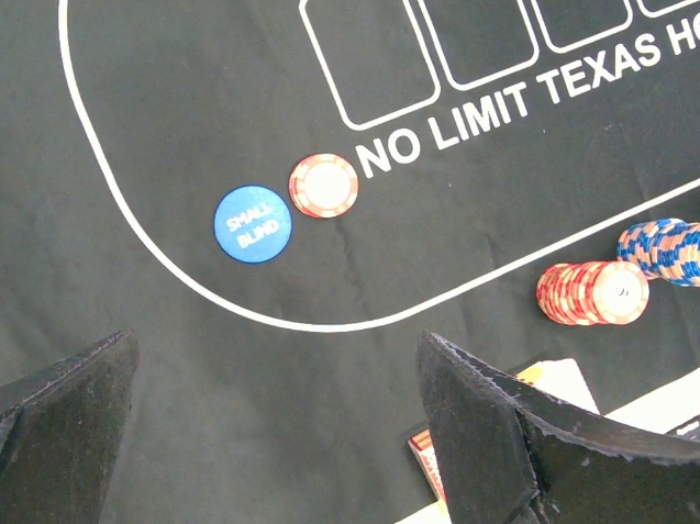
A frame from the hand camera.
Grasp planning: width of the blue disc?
4.9cm wide.
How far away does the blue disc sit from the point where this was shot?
It's roughly 29.8cm from the lens.
